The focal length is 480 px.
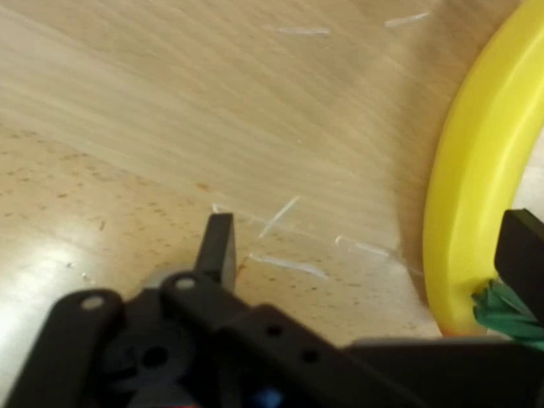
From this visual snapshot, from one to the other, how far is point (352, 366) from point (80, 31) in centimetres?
17.6

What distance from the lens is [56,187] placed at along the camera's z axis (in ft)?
0.714

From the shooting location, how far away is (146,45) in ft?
0.651

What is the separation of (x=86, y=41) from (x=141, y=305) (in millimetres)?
130

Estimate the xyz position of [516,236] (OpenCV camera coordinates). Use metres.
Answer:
(0.074, 0.010, 0.140)

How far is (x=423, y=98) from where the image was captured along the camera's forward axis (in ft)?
0.682

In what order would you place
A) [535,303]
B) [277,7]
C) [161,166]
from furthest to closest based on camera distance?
[161,166], [277,7], [535,303]

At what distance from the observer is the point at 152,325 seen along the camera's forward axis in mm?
105

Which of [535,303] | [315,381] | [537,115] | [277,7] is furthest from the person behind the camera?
[277,7]

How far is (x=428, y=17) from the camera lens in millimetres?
196

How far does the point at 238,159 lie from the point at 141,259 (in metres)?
0.068

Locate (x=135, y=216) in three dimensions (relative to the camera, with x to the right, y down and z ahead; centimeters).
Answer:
(-6.3, 0.6, 22.3)

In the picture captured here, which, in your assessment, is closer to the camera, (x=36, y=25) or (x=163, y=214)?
(x=36, y=25)

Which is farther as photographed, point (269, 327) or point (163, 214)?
point (163, 214)

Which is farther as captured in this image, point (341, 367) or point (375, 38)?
point (375, 38)

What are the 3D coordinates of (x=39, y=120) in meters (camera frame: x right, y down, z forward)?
(-0.097, -0.035, 0.208)

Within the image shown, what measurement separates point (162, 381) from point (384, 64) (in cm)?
15.6

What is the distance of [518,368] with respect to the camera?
0.083 metres

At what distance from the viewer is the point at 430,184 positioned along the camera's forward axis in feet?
0.681

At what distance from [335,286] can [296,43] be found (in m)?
0.118

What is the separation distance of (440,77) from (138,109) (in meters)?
0.130

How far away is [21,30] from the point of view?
19.5cm

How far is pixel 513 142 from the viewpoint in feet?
0.575
